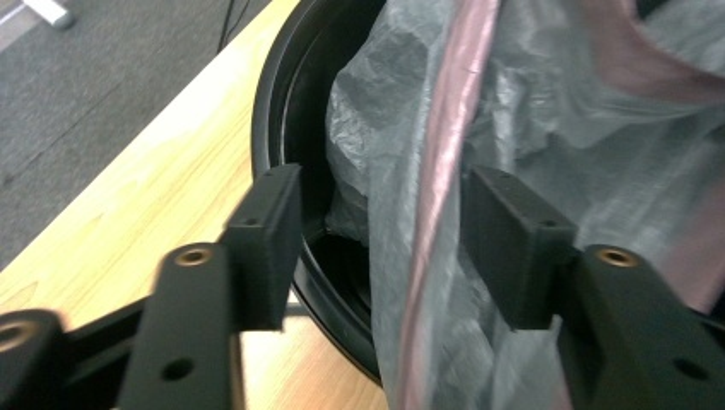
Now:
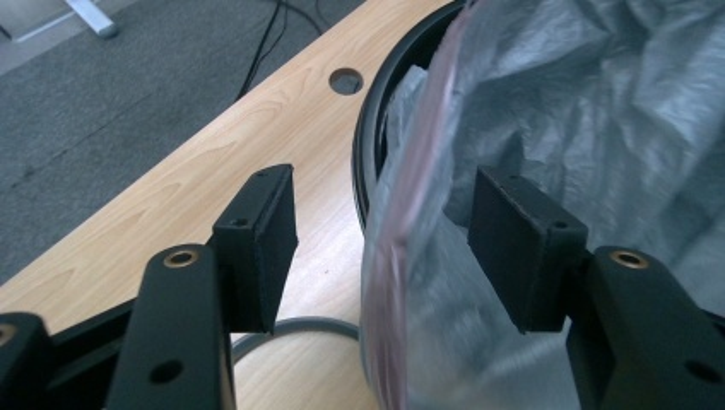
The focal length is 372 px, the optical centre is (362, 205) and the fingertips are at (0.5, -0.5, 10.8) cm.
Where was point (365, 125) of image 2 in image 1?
[258, 117]
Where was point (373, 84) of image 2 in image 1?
[264, 68]
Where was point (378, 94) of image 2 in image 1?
[271, 80]
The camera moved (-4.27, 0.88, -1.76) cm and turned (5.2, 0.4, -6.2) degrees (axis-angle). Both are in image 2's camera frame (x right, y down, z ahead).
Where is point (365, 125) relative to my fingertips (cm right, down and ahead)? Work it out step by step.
Same point in image 1: (258, 117)
Lens distortion: small
Corrected for the turn = (258, 117) rotated by (-5.2, -0.4, 6.2) degrees = (265, 141)
Shift in x = 265 - 365 = -100 px
Pixels from centre = 265 - 362 = -97 px
Depth = (focal length * move right - pixels from centre * move ahead) / shift = (372 * (-4.27) - (-97) * (-1.76)) / (-100) = (-1588.44 - 170.72) / (-100) = -1759.16 / (-100) = 17.6 cm
Right of the camera = (x - centre x) * depth / focal length = (365 - 362) * 17.6 / 372 = 0.1 cm
Down from the camera = (y - centre y) * depth / focal length = (125 - 205) * 17.6 / 372 = -3.8 cm
Offset = (right, down, depth) - fingertips = (0.1, -3.8, 17.6) - (0.5, -0.5, 10.8) = (-0.4, -3.3, 6.8) cm
Between the fingers? no
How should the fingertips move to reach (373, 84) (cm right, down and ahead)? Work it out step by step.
Same point in image 1: (264, 68)
Lens distortion: small
Corrected for the turn = (264, 68) rotated by (-5.2, -0.4, 6.2) degrees = (277, 95)
Shift in x = 277 - 373 = -96 px
Pixels from centre = 277 - 362 = -85 px
Depth = (focal length * move right - pixels from centre * move ahead) / shift = (372 * (-4.27) - (-85) * (-1.76)) / (-96) = (-1588.44 - 149.6) / (-96) = -1738.04 / (-96) = 18.1 cm
Right of the camera = (x - centre x) * depth / focal length = (373 - 362) * 18.1 / 372 = 0.5 cm
Down from the camera = (y - centre y) * depth / focal length = (84 - 205) * 18.1 / 372 = -5.9 cm
Offset = (right, down, depth) - fingertips = (0.5, -5.9, 18.1) - (0.5, -0.5, 10.8) = (0.0, -5.4, 7.3) cm
Between the fingers? no
